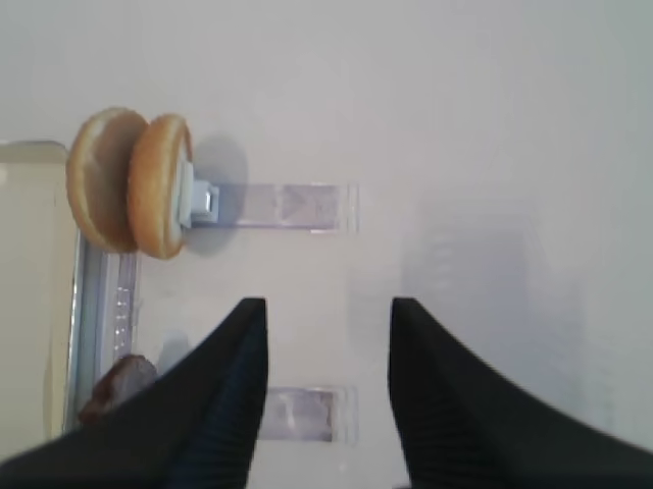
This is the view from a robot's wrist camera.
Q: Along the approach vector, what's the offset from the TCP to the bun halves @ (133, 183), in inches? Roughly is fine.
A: 7 inches
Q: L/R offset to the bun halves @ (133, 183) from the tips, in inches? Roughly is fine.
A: Left by 4 inches
